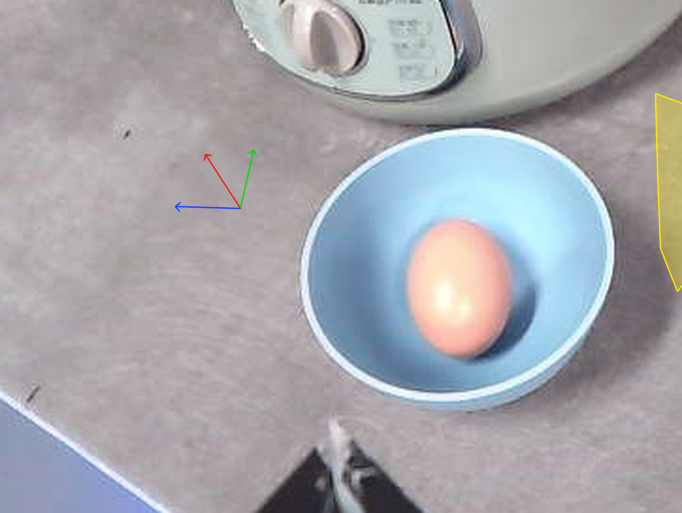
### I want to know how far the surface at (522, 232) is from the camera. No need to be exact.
36 centimeters.

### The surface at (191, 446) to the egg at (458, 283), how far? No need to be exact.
14 centimeters.

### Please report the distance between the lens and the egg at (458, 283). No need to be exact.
34 centimeters.

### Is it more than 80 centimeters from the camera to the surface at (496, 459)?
No.

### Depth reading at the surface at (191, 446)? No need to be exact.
38 centimeters.

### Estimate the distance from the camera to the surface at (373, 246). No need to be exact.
37 centimeters.

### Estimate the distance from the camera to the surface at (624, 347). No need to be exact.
35 centimeters.

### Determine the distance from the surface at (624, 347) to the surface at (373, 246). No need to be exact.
11 centimeters.

